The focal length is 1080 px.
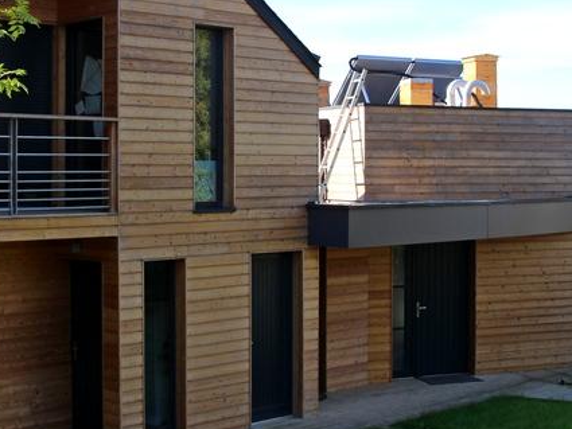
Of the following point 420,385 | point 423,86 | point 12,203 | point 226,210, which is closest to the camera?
point 12,203

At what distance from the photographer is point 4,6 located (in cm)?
1113

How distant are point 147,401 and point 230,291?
1.53m

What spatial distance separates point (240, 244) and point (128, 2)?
2975 millimetres

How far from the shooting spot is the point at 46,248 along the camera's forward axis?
465 inches

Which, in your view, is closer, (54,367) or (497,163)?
(54,367)

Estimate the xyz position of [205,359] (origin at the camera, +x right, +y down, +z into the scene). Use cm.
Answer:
(-89, 160, 1186)

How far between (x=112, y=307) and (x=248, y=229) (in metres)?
1.94

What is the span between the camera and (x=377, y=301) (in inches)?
620

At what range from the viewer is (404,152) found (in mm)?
15499

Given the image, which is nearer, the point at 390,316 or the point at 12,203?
the point at 12,203

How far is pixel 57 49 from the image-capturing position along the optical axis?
11894 millimetres

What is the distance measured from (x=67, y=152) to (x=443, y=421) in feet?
17.7

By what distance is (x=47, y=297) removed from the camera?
11.9 m

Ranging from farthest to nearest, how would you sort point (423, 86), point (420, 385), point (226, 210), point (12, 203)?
point (423, 86) > point (420, 385) > point (226, 210) > point (12, 203)

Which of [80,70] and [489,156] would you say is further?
[489,156]

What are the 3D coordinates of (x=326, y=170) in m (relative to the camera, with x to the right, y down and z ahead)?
(0.61, -0.67, 16.26)

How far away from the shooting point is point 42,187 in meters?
12.1

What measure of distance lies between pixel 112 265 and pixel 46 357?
154cm

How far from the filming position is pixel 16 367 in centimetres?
1157

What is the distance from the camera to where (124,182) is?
1107cm

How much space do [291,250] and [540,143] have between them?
5.58 metres

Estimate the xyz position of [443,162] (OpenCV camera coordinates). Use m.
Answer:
(2.29, -0.77, 15.81)
